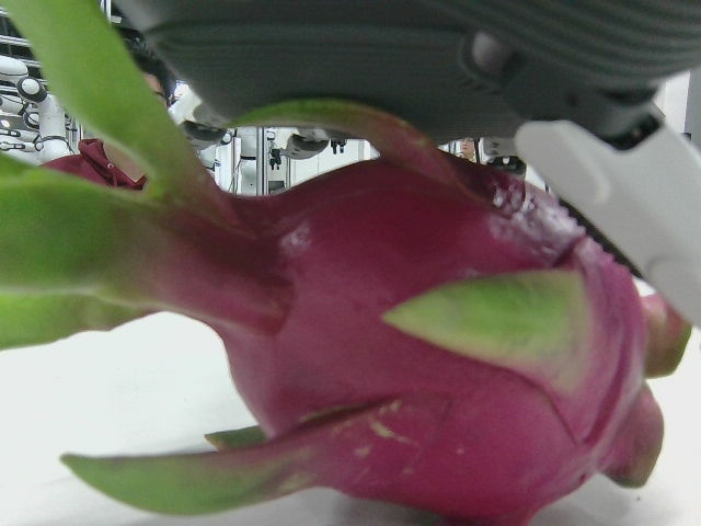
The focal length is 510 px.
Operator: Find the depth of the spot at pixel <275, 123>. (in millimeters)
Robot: 102 mm.
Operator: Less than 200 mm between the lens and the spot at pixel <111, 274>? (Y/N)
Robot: Y.
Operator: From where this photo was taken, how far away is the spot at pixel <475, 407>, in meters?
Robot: 0.11 m.
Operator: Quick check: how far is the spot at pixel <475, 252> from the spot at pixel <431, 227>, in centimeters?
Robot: 1 cm.
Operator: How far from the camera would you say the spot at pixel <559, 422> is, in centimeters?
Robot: 12 cm.
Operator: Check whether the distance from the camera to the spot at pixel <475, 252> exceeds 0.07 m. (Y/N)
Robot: Y.
